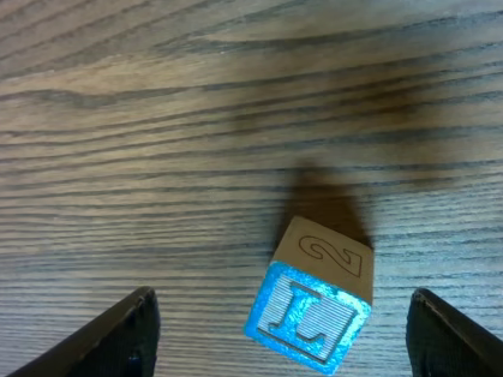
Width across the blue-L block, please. About 2.9 centimeters.
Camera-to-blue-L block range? About 10.8 centimeters.
